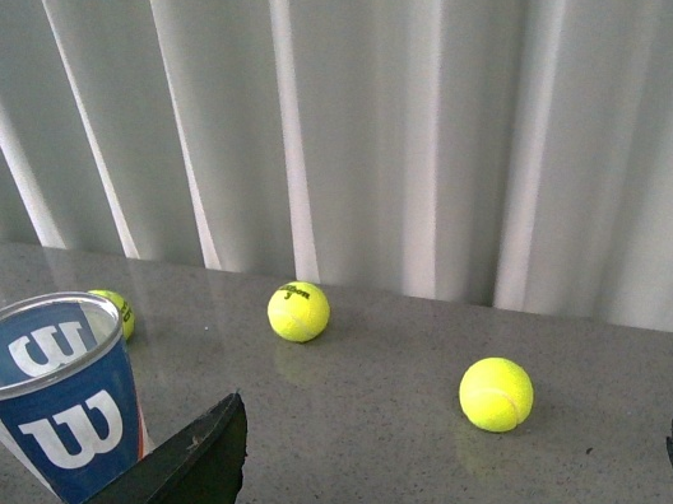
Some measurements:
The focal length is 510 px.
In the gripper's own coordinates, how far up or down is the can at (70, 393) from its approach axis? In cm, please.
The gripper should go 8.1 cm down.
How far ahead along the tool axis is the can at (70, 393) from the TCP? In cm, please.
Roughly 9.8 cm ahead of the tips.
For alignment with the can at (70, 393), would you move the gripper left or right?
Confirmed: left.
